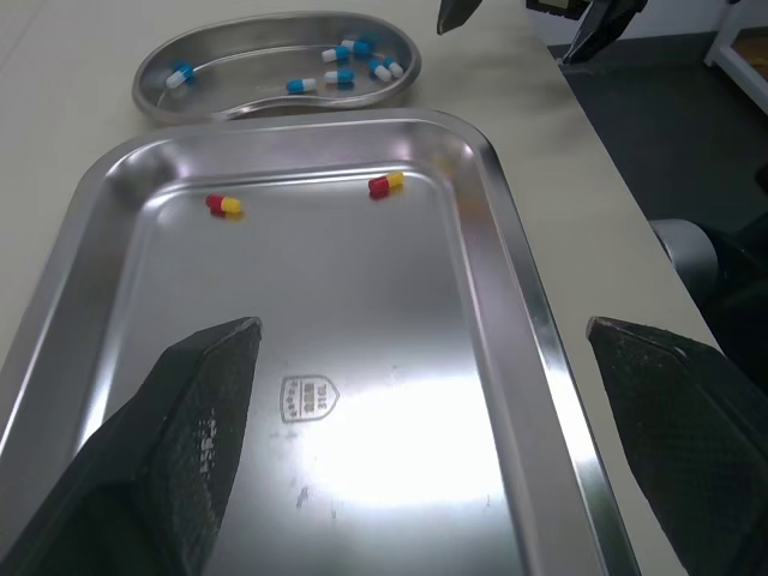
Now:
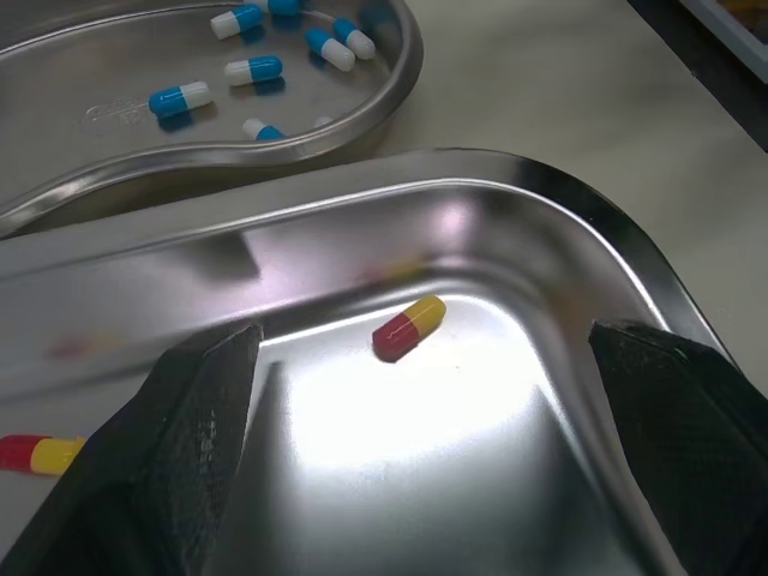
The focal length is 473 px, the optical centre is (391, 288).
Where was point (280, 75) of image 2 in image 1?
[351, 80]
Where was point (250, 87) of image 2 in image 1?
[335, 84]
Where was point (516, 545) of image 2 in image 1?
[409, 262]
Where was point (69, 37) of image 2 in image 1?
[251, 55]
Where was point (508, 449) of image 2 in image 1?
[417, 232]
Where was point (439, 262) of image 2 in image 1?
[406, 157]
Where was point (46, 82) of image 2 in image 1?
[236, 75]
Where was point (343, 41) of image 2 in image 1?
[387, 67]
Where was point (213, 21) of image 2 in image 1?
[323, 53]
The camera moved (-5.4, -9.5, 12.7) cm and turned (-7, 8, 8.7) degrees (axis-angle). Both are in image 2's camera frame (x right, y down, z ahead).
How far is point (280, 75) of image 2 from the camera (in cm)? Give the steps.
Same point in image 1: (351, 80)
Lens distortion: small
Without the rotation = (351, 80) rotated by (7, -8, -8.7) degrees = (240, 15)
Parallax in y = 15 - 75 = -60 px
Pixels from centre = 15 - 288 = -273 px
Depth = (focal length * move down - pixels from centre * move ahead) / parallax = (473 * (-9.5) - (-273) * 12.7) / (-60) = (-4493.5 - (-3467.1)) / (-60) = -1026.4 / (-60) = 17.1 cm
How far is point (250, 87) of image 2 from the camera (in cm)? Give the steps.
Same point in image 1: (335, 84)
Lens distortion: small
Without the rotation = (335, 84) rotated by (7, -8, -8.7) degrees = (222, 21)
Parallax in y = 21 - 87 = -66 px
Pixels from centre = 21 - 288 = -267 px
Depth = (focal length * move down - pixels from centre * move ahead) / parallax = (473 * (-9.5) - (-267) * 12.7) / (-66) = (-4493.5 - (-3390.9)) / (-66) = -1102.6 / (-66) = 16.7 cm
